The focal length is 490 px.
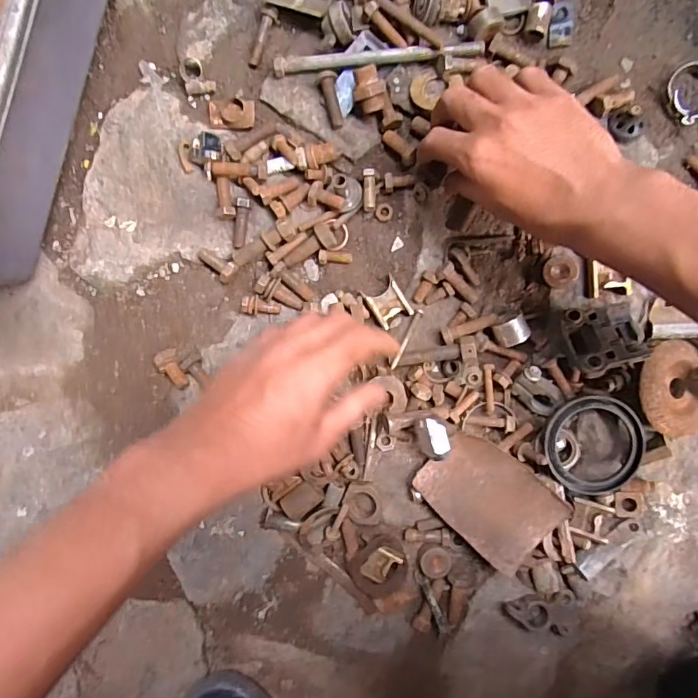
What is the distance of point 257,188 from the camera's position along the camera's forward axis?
37.3 cm

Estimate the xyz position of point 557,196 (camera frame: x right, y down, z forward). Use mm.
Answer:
(118, -86, 279)

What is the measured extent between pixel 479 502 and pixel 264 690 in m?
0.251

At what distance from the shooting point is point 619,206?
26.1 centimetres

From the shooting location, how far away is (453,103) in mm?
308

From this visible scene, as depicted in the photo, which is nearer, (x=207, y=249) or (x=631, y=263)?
(x=631, y=263)

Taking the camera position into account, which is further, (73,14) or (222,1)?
(222,1)

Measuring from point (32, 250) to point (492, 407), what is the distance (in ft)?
1.257

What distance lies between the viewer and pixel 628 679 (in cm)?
39.7

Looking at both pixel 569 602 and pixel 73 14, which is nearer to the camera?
pixel 73 14

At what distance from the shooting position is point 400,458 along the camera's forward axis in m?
0.400

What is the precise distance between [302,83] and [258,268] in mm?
144

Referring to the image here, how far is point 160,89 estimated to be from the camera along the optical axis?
0.393m

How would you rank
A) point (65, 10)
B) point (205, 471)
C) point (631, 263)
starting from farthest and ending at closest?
point (65, 10), point (631, 263), point (205, 471)

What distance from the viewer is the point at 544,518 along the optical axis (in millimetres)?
378

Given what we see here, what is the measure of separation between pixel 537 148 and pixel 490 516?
0.262m

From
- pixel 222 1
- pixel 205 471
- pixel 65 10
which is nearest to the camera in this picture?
pixel 205 471

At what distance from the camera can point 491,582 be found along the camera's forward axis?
40.1 cm

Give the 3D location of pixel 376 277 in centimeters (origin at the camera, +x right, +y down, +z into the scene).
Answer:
(2.2, -5.7, 39.6)

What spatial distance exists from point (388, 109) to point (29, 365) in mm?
362

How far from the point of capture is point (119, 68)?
15.78 inches

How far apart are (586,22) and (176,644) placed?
1.939ft

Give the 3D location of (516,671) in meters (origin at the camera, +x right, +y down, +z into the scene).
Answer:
(0.137, 0.264, 0.405)
